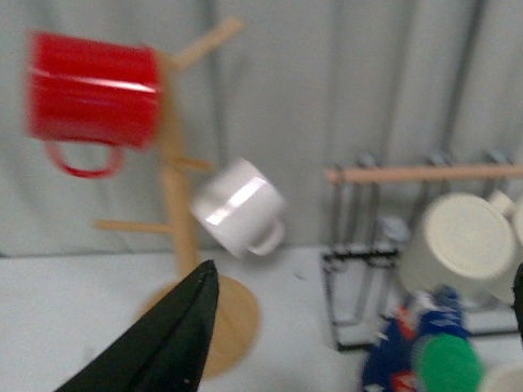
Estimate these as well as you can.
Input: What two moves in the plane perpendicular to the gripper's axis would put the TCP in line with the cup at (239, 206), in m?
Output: It's 0.076m to the left and 0.140m down.
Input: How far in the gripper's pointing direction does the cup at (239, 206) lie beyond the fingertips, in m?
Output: It's 0.231m.
